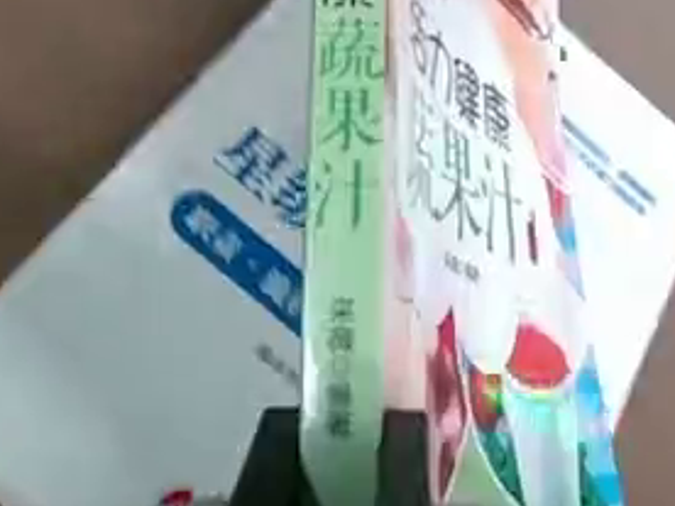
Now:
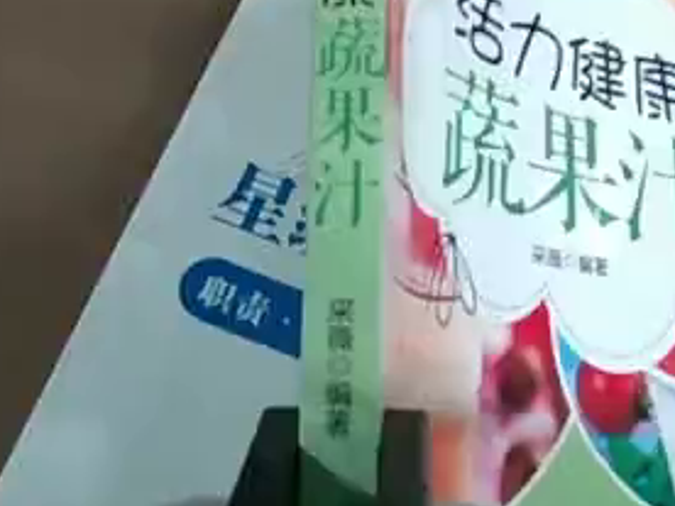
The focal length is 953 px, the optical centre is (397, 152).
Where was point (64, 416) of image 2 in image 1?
[46, 283]
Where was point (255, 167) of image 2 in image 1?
[258, 131]
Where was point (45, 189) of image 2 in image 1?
[45, 94]
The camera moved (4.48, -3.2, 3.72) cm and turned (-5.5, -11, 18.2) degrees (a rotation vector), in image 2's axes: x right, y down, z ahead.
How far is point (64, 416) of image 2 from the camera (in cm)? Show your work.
Same point in image 1: (46, 283)
Lens distortion: small
With the camera's turn undone = (46, 283) rotated by (5.5, 11, -18.2) degrees = (283, 257)
Parallax in x = 283 − 64 = 219 px
Pixels from centre = 283 − 397 = -114 px
Depth = (focal length × move right − pixels from centre × move ahead) / parallax = (953 × 4.48 − (-114) × 3.72) / 219 = (4269.44 − (-424.08)) / 219 = 4693.52 / 219 = 21.4 cm
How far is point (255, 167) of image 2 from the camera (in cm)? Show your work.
Same point in image 1: (258, 131)
Lens distortion: small
With the camera's turn undone = (258, 131) rotated by (5.5, 11, -18.2) degrees = (425, 57)
Parallax in x = 425 − 255 = 170 px
Pixels from centre = 425 − 397 = 28 px
Depth = (focal length × move right − pixels from centre × move ahead) / parallax = (953 × 4.48 − 28 × 3.72) / 170 = (4269.44 − 104.16) / 170 = 4165.28 / 170 = 24.5 cm
